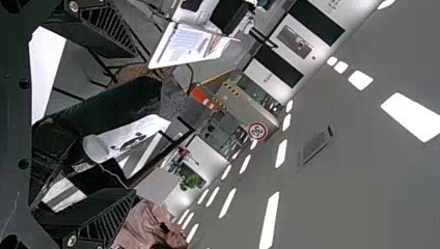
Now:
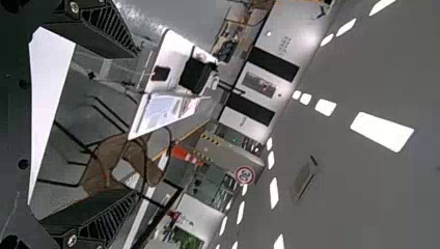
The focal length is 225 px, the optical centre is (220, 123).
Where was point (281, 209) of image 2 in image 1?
[285, 169]
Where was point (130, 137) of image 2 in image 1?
[150, 66]
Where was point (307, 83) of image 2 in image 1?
[347, 50]
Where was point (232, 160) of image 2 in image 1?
[249, 114]
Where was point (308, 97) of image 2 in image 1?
[344, 65]
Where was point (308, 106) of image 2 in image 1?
[342, 75]
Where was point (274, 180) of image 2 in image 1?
[285, 141]
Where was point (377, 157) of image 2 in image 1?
[398, 142]
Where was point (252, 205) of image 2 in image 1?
[257, 160]
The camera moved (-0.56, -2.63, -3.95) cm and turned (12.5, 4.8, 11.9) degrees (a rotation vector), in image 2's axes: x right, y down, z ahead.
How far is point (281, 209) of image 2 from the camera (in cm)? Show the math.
Match in image 1: (285, 169)
Lens distortion: small
Corrected for the turn = (285, 169) rotated by (-12.5, -4.8, -11.9) degrees = (282, 208)
Parallax in x = 282 - 281 = 1 px, too small to triangulate
Depth ~ 456.5 cm
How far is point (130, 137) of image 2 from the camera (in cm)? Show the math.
Match in image 1: (150, 66)
Lens distortion: small
Corrected for the turn = (150, 66) rotated by (-12.5, -4.8, -11.9) degrees = (125, 133)
Parallax in x = 125 - 130 = -5 px, too small to triangulate
Depth ~ 117.4 cm
